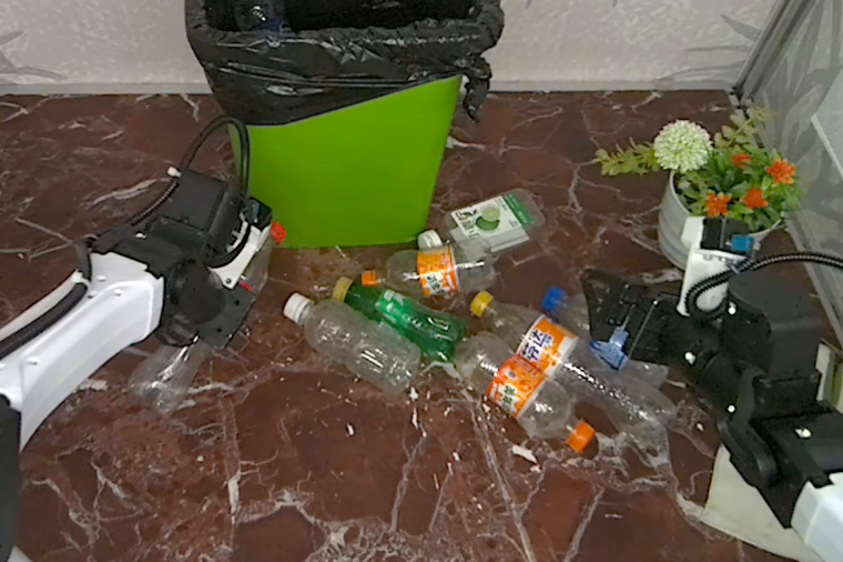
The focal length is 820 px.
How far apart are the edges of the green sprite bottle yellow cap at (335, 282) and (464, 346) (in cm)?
16.7
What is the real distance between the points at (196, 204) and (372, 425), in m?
0.358
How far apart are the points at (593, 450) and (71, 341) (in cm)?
61.2
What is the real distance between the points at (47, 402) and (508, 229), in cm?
66.1
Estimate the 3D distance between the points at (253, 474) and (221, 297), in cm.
21.0
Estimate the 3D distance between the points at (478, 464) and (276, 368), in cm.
24.9
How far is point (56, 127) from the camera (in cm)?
120.3
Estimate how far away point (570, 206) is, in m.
1.108
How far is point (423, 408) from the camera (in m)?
0.921
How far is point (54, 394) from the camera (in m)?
0.530
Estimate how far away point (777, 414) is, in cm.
62.6
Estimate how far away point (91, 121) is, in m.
1.211
